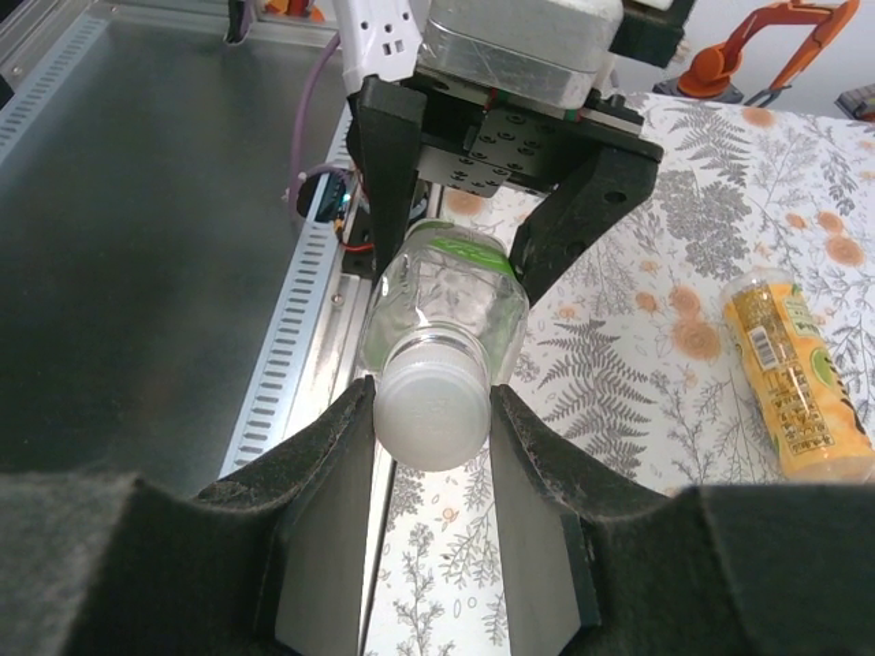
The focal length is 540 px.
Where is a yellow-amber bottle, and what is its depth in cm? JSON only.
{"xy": [812, 422], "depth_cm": 40.0}
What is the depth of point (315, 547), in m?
0.07
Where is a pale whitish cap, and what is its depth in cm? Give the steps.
Pixel: (432, 392)
Edges: (427, 470), (437, 344)
Apparent size = √((437 − 427)² + (470 − 344)²) = 126 px
Actual size ≈ 3.5 cm
Depth = focal length × actual size / apparent size = 540 × 3.5 / 126 = 15.0 cm
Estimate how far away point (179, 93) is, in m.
0.64
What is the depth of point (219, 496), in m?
0.07
